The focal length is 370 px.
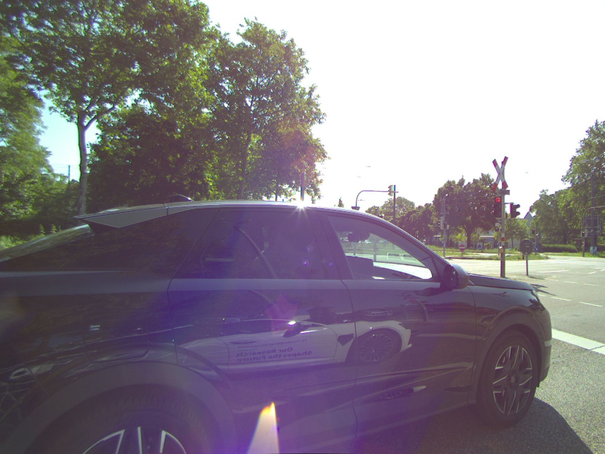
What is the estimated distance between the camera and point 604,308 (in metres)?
7.45

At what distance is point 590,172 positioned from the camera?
53.8 meters

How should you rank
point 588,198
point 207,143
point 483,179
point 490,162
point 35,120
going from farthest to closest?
point 483,179, point 588,198, point 207,143, point 35,120, point 490,162

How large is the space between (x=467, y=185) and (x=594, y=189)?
17718 millimetres

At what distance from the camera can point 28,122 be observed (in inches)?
783

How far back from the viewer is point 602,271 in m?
15.7

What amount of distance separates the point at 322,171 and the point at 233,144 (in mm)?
16432

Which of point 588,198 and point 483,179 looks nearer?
point 588,198

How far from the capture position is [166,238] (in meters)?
1.88

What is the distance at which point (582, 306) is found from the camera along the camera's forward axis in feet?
25.0

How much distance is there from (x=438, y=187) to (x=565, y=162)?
18.7 metres

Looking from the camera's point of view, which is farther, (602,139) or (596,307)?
(602,139)

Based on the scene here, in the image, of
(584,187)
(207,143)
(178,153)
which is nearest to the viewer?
(207,143)

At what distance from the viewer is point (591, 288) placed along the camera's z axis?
33.8 ft

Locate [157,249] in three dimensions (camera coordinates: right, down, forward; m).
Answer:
(-0.71, 0.11, 1.83)

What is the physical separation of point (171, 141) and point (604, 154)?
55135mm

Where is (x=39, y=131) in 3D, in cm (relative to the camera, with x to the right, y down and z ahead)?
(-1410, -491, 2033)

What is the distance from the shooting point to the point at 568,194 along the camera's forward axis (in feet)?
174

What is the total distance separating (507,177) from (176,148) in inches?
821

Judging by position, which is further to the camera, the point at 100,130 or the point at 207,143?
the point at 207,143

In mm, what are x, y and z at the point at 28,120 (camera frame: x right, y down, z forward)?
(-14348, -5339, 19872)

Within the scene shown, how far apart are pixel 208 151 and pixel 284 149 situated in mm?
10104

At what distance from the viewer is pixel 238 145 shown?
1967 cm
